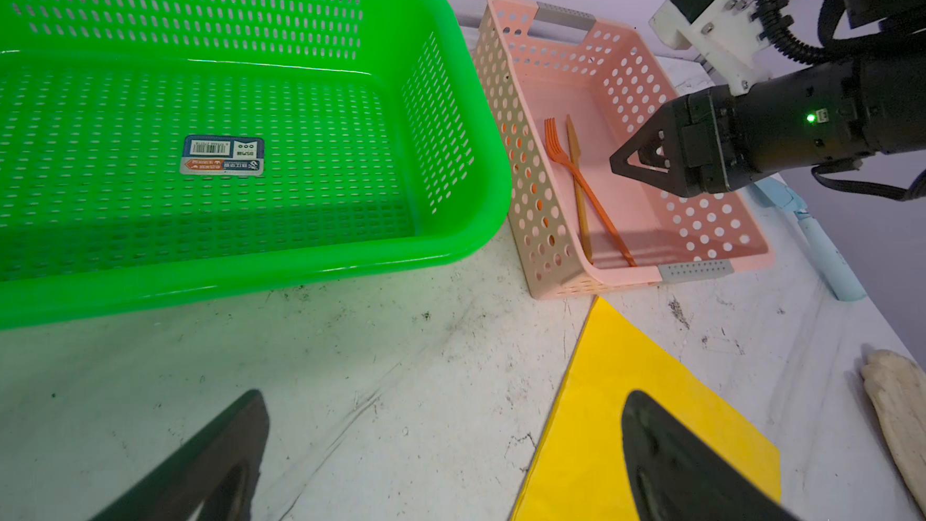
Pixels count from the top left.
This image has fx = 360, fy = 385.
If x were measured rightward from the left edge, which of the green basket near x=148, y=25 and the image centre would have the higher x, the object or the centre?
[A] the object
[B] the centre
B
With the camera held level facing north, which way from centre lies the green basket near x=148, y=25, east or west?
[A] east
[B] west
B
